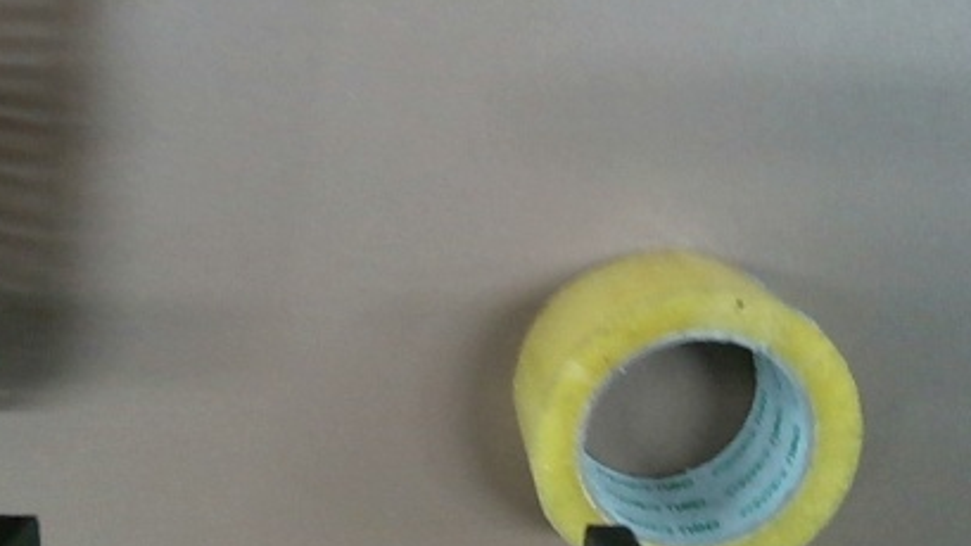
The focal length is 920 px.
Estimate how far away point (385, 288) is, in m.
0.345
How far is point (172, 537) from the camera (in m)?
0.372
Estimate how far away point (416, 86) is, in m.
0.327
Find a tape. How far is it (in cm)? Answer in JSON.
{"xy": [720, 523], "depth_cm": 32.4}
